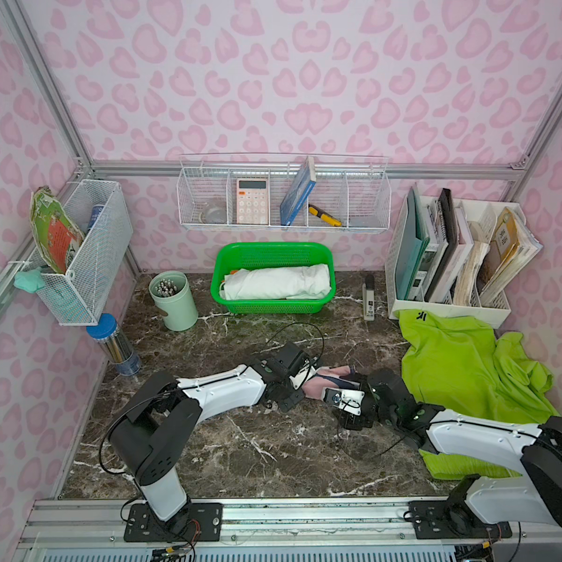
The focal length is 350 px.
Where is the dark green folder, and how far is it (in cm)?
(415, 241), 87.1 cm
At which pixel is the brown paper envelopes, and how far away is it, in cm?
(513, 247), 92.9 cm
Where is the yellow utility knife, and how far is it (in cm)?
(326, 217), 99.3 cm
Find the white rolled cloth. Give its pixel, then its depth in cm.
(307, 282), 102.5 cm
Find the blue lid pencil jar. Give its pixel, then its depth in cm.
(107, 331), 83.4 cm
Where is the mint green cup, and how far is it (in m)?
(171, 290), 0.944 m
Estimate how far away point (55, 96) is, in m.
0.806
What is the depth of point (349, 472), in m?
0.815
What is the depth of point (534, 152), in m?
0.915
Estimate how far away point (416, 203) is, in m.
0.959
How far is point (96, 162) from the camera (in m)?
0.960
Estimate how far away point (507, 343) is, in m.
0.982
